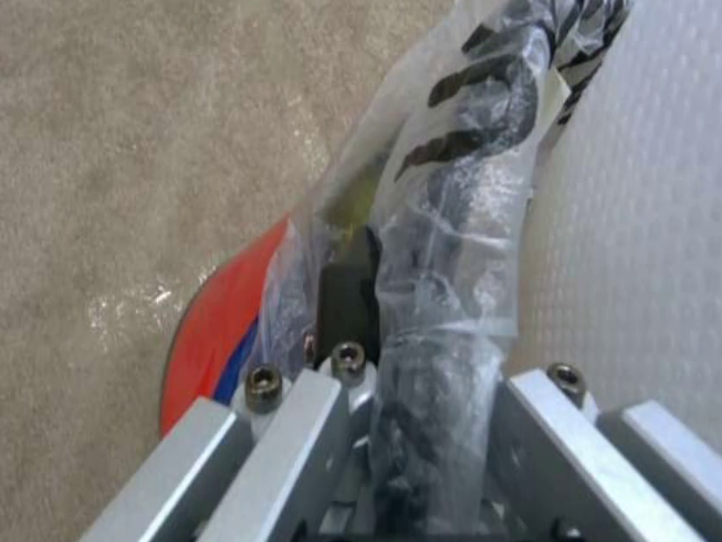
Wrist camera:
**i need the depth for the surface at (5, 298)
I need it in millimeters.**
350 mm or so.

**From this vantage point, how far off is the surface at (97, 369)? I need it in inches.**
About 14.2 in from the camera.

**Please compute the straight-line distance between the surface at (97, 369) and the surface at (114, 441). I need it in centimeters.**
Approximately 5.1 cm.

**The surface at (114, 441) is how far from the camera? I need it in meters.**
I'd estimate 0.347 m.

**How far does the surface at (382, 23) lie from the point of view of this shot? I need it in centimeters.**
66.9 cm.

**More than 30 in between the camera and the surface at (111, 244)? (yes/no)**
no

